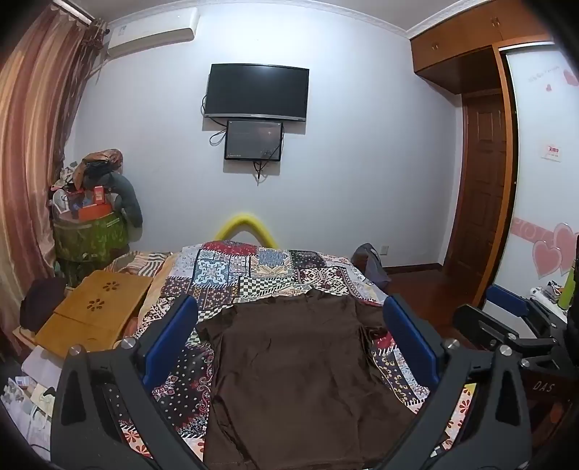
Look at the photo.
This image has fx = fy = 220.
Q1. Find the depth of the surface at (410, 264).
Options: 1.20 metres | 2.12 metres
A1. 2.12 metres

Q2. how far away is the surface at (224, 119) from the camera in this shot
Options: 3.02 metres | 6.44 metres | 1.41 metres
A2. 1.41 metres

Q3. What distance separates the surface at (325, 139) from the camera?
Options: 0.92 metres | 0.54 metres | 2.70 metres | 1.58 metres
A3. 1.58 metres

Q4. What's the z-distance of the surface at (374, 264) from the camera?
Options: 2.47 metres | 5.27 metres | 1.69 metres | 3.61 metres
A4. 1.69 metres

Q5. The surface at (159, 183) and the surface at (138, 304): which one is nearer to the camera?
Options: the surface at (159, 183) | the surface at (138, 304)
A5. the surface at (138, 304)

